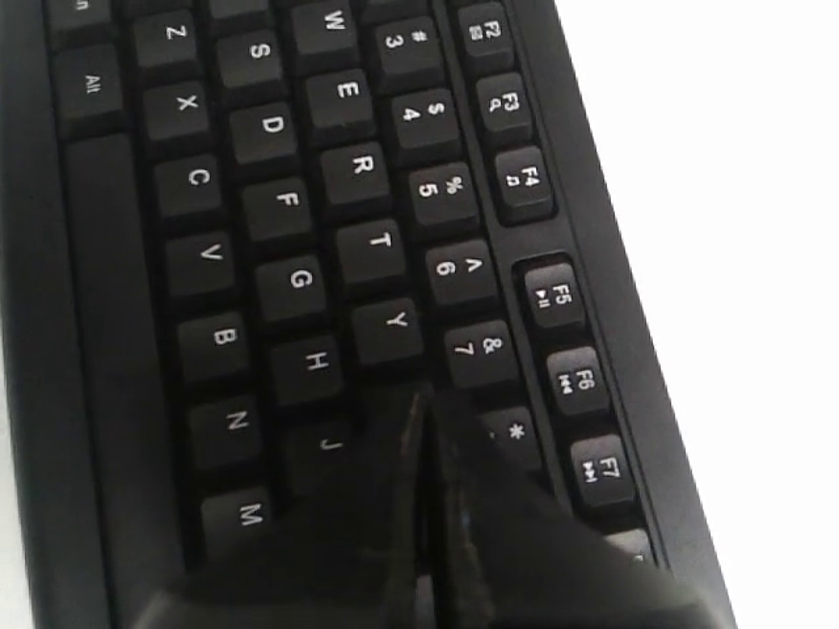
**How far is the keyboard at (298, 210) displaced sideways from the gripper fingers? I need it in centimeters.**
2.8 centimeters left

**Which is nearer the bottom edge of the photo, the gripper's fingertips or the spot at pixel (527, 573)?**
the spot at pixel (527, 573)

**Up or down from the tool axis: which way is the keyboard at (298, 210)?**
up

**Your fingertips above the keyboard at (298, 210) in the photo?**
no

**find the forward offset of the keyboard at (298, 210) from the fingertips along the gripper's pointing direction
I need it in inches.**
1.7 inches

